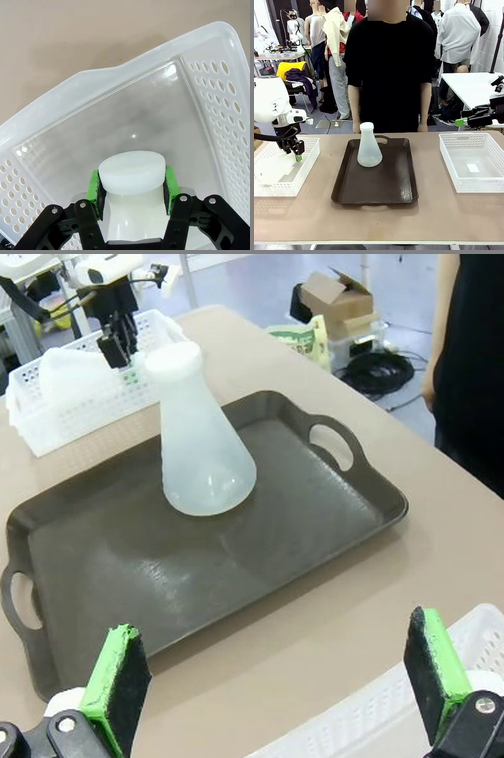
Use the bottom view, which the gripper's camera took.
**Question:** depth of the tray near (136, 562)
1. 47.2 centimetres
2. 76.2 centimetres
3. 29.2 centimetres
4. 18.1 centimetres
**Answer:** 1.

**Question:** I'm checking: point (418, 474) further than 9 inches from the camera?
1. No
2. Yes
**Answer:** 2.

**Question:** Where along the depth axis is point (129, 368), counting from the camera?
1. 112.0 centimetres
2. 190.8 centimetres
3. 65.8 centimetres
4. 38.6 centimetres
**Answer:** 3.

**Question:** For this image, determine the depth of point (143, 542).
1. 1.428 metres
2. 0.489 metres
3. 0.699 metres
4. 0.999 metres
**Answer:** 2.

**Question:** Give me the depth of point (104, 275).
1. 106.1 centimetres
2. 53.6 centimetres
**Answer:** 2.

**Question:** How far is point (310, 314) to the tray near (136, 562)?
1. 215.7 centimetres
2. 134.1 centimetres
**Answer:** 1.

